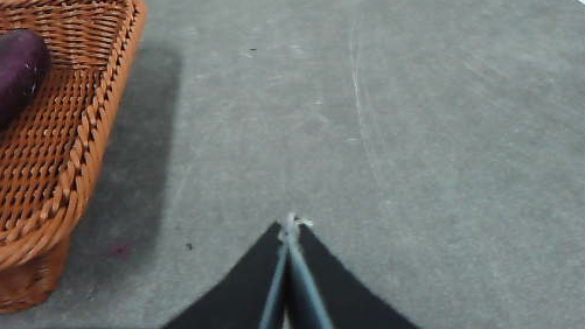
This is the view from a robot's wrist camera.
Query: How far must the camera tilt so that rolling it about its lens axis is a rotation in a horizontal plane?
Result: ~52 degrees
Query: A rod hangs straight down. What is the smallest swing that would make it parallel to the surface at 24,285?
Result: ~20 degrees
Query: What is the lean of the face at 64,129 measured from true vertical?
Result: ~89 degrees
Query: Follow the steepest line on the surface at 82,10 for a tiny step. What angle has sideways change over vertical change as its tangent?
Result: ~18 degrees
